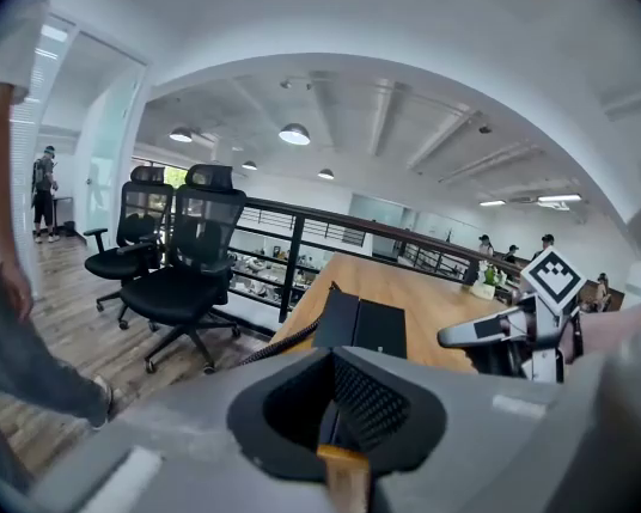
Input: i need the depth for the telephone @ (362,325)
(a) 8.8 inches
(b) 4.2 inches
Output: (a)
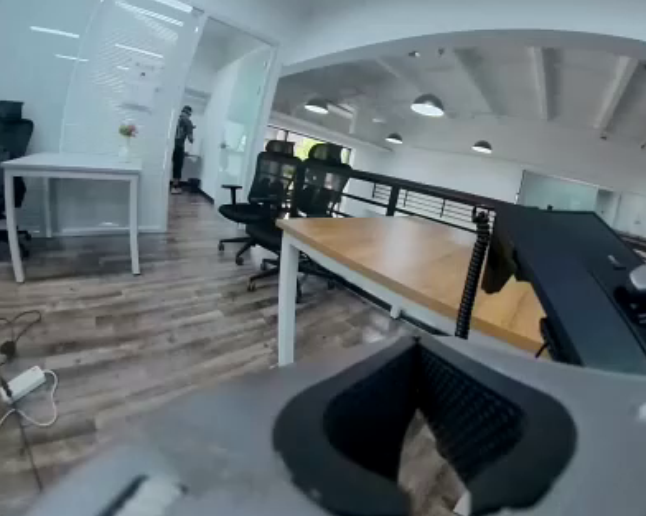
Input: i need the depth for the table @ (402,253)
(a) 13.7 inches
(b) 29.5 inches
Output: (b)
